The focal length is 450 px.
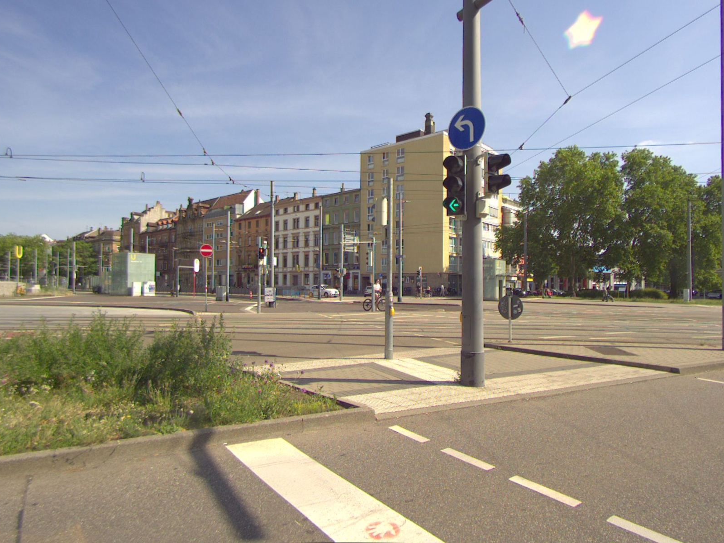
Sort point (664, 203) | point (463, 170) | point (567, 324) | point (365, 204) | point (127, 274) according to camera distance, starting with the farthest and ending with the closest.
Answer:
1. point (365, 204)
2. point (664, 203)
3. point (127, 274)
4. point (567, 324)
5. point (463, 170)

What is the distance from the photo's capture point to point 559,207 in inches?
2447

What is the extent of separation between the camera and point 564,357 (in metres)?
8.89

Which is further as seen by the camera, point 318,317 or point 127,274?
point 127,274

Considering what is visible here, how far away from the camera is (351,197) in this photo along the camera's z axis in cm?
7543

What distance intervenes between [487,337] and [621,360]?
3247 mm

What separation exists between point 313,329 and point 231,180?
8.33 metres

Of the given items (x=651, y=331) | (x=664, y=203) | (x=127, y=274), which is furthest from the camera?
(x=664, y=203)

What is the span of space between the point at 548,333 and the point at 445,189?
8307mm

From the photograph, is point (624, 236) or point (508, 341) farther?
point (624, 236)

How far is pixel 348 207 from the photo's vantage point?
249ft

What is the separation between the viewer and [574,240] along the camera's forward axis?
224ft

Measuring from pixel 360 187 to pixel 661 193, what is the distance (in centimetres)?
4181

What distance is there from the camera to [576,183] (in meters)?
54.8

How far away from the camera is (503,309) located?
36.4 ft

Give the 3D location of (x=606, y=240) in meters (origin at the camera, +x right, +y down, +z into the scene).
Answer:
(32.82, -4.02, 60.69)

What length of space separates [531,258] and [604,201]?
35.7 ft

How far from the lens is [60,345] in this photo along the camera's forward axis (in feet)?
17.4

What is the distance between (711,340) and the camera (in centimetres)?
1199

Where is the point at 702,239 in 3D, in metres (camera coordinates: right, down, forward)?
(46.72, -4.21, 62.45)

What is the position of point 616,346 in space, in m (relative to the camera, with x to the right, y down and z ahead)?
(5.49, 1.57, 9.75)

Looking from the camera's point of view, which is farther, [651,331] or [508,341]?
[651,331]

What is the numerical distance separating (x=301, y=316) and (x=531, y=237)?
163 feet
